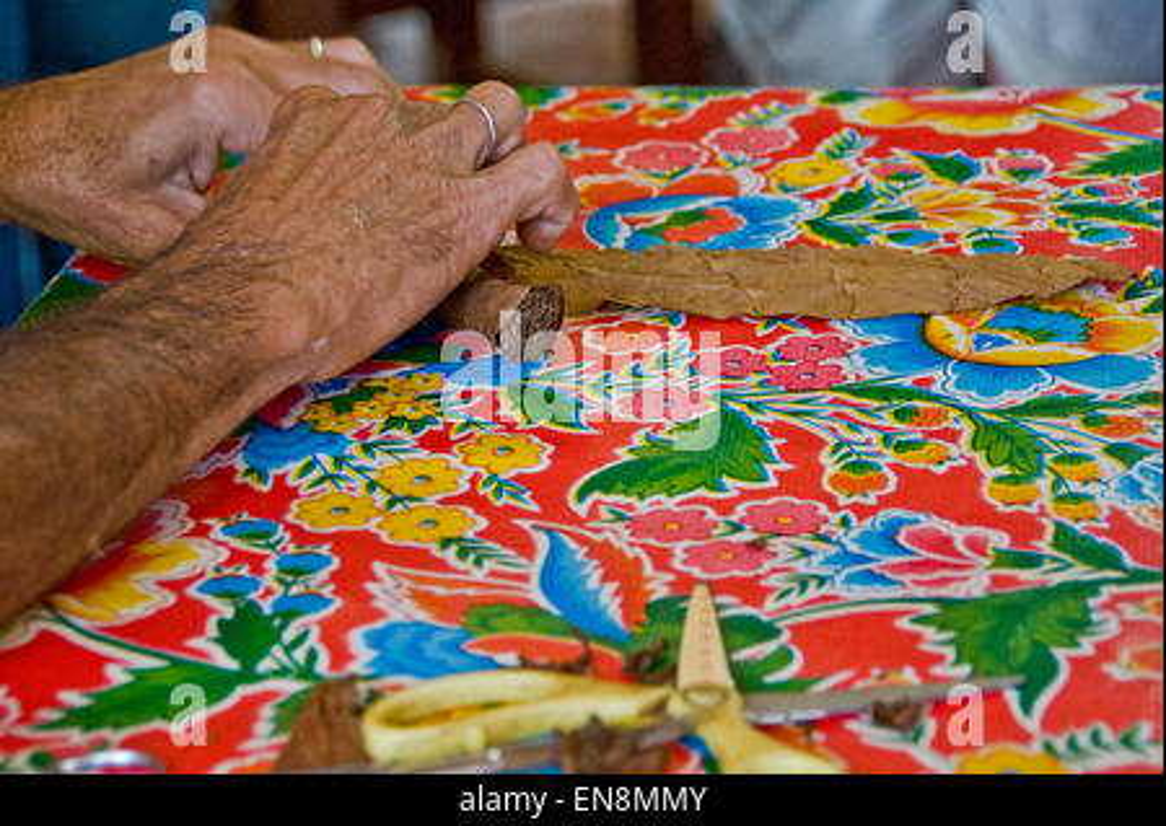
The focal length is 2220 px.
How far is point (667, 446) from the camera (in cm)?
74.3
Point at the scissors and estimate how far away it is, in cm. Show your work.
Pixel: (576, 703)
Edges: (364, 728), (1017, 682)
Apparent size = √((1017 - 364)² + (728 - 682)²) = 655 px
Actual size ≈ 18.0 cm
Distance = focal length · actual size / apparent size = 2220 · 18.0 / 655 = 61.0 cm
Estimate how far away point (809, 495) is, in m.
0.711
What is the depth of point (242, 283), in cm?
76.7
